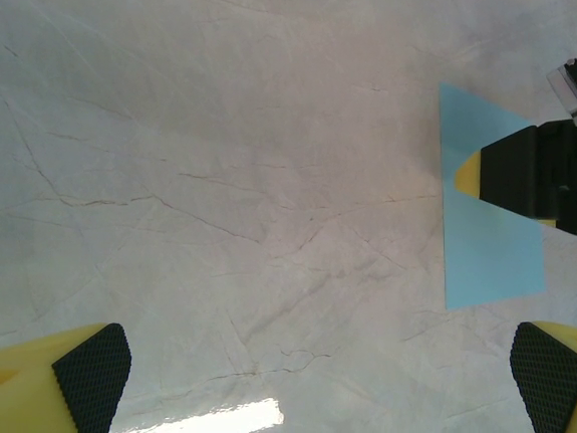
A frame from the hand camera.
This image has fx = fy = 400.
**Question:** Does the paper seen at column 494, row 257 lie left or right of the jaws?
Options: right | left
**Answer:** right

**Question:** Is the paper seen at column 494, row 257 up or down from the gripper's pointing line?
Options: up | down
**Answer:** down

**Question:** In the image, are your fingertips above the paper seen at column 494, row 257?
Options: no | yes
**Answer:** no

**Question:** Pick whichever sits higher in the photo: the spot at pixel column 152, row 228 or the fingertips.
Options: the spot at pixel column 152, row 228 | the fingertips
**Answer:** the spot at pixel column 152, row 228

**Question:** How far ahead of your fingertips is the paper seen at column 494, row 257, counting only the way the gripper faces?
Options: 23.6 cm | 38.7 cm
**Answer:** 23.6 cm

